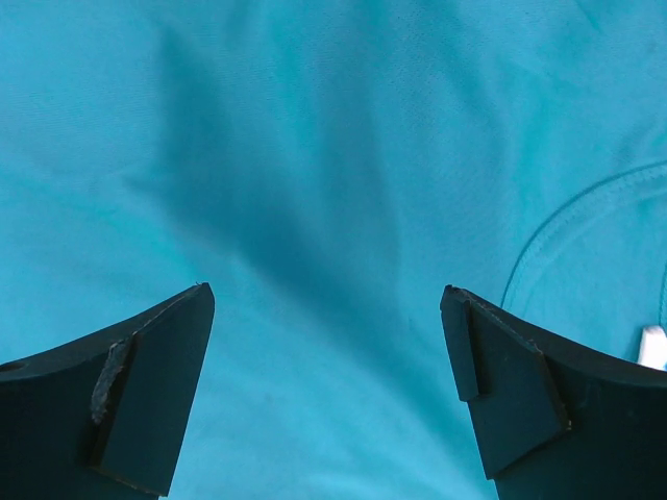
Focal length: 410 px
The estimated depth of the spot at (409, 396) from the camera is 21 centimeters.
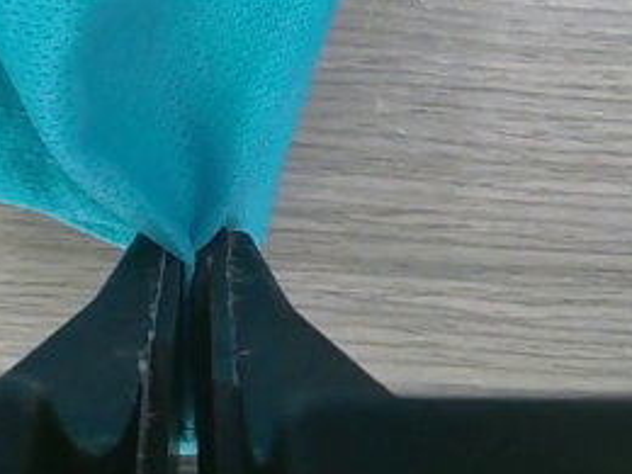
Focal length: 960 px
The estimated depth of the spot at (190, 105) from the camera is 14 centimeters.
